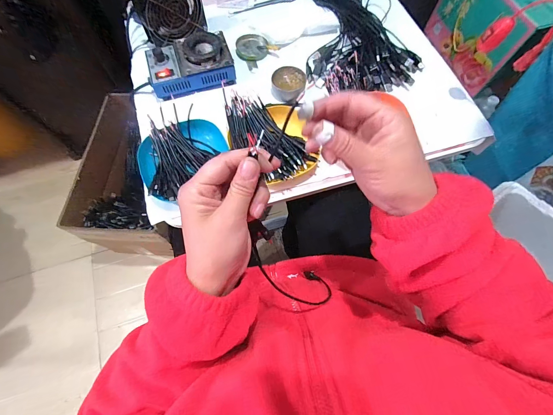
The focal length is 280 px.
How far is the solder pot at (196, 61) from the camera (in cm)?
52.2
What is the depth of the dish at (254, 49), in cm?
57.6
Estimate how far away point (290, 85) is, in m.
0.509
